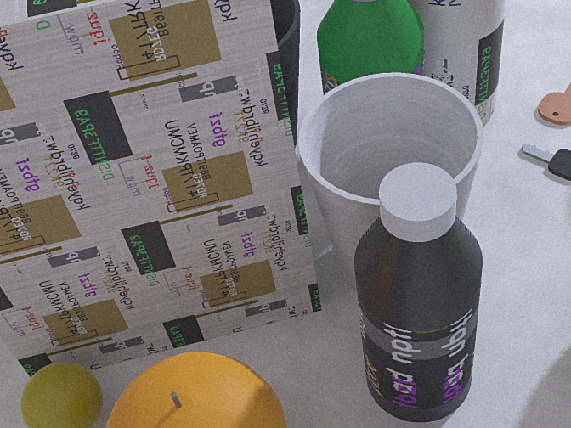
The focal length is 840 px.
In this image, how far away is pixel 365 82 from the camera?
42.9cm

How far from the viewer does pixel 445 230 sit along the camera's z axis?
322 millimetres

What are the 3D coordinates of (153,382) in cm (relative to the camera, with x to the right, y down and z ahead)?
(-5.7, 7.3, 36.6)

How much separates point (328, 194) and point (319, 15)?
0.283 metres

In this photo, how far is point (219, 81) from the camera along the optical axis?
1.081 ft

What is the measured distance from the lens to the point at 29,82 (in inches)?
12.25

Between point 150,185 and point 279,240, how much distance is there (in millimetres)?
77

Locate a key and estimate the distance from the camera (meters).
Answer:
[561,106], 0.538 meters

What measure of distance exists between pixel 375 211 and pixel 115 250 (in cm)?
12.2

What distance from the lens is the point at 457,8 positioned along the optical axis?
457mm

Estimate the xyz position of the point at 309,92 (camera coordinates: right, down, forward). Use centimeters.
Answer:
(1.7, -8.5, 58.1)

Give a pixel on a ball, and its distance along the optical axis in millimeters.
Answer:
(62, 397), 409 millimeters

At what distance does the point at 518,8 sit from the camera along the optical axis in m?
0.612

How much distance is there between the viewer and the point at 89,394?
417 mm

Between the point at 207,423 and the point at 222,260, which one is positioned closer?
the point at 207,423

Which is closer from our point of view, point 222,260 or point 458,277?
point 458,277

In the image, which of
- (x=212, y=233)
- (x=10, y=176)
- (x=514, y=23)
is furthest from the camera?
(x=514, y=23)

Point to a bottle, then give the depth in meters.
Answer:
[418, 295], 0.336 meters

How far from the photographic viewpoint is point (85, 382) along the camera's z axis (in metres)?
0.419

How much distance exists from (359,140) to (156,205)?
0.130 m
